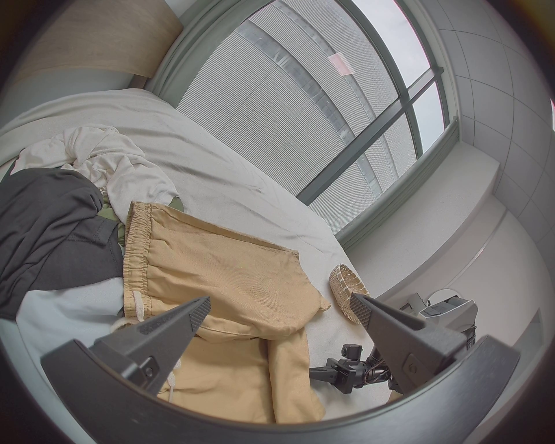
the point at <408, 240> z-depth:
4.8 ft
range to the point at <322, 175>:
4.6 ft
farthest of the point at <157, 248> and the point at <295, 132>:
The point at <295, 132>
